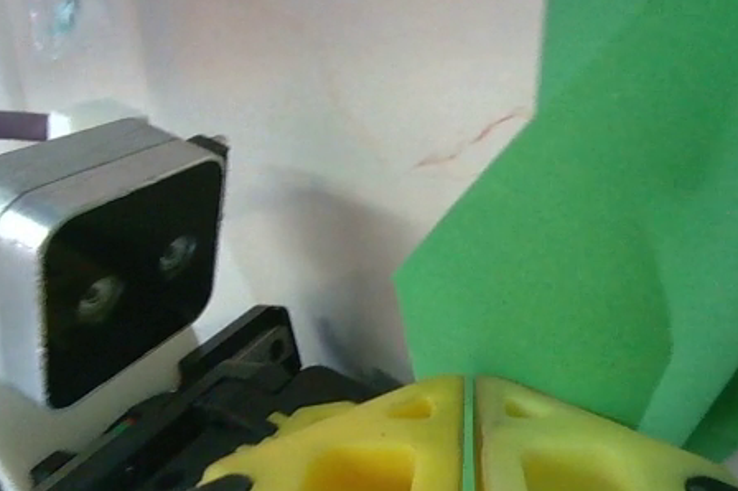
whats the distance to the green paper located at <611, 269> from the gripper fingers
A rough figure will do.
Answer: 3 cm
